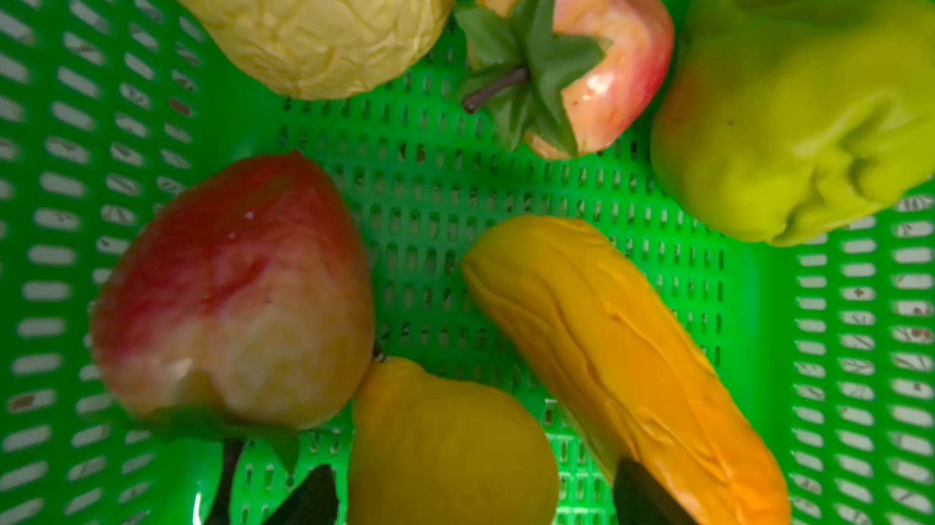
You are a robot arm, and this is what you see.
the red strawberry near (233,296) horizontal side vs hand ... left
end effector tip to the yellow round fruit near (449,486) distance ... 0.6 in
